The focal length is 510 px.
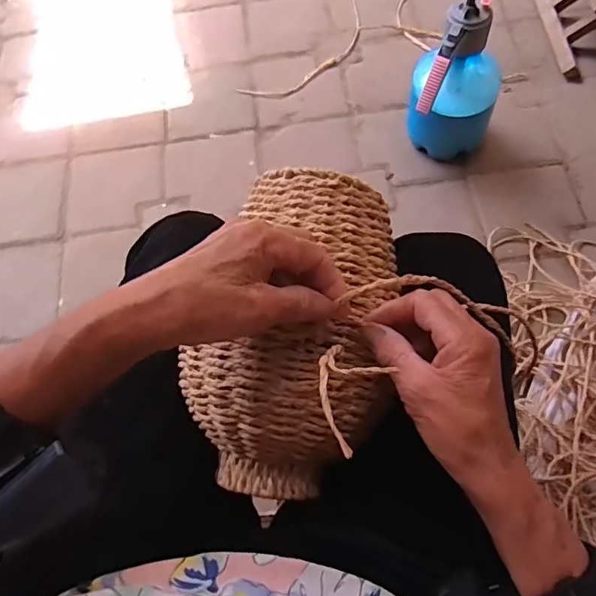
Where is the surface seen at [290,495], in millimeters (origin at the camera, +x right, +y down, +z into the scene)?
(-5, 144, 369)

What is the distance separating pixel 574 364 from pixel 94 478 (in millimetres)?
772

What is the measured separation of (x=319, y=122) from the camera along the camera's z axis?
3.629 feet

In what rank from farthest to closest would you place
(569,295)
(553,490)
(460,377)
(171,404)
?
(569,295) → (553,490) → (171,404) → (460,377)

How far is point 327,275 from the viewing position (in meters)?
0.312

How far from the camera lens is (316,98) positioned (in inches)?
44.56

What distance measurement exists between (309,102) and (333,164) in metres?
0.190

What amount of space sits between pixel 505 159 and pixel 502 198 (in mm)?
94

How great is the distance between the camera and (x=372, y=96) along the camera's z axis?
1.121m

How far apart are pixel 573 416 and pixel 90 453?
74.2 centimetres

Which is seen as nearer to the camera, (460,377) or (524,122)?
(460,377)

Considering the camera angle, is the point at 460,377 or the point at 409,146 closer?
the point at 460,377

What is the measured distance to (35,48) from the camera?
4.258ft

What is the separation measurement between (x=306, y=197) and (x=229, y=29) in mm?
1057

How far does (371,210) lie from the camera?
395mm

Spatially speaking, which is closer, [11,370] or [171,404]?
[11,370]

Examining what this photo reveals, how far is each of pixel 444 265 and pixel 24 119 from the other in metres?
0.984

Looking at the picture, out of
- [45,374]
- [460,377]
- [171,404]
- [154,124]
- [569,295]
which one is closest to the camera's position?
[45,374]

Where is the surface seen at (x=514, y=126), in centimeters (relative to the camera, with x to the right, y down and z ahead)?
(46.5, -36.6, 106.3)

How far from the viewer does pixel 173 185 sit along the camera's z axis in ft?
3.497

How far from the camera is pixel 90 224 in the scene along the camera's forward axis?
3.393 ft

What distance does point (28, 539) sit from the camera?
0.264 metres

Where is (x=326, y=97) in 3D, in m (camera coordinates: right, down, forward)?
(0.065, -0.446, 1.131)
